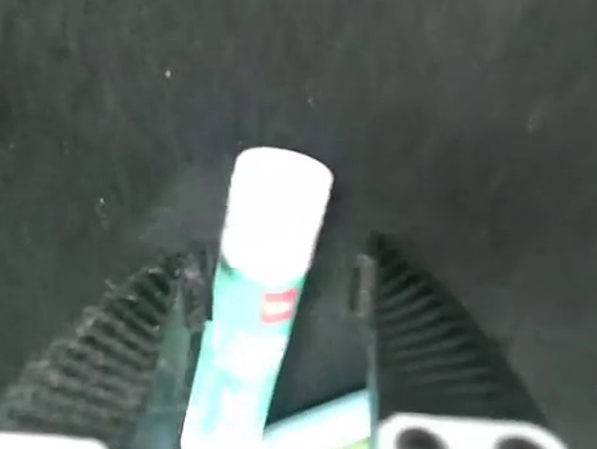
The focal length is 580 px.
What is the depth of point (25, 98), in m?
0.131
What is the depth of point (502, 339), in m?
0.153
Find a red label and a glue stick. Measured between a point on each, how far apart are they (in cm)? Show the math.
Red label: pixel (278, 304), depth ≈ 12.6 cm
Glue stick: pixel (281, 188), depth ≈ 11.7 cm
Difference across the image ≈ 2.5 cm
Depth difference = 12.6 − 11.7 = 0.9 cm
Total distance = √(difference across the image² + depth difference²) = √(2.5² + 0.9²) = 2.7 cm
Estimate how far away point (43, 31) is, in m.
0.125
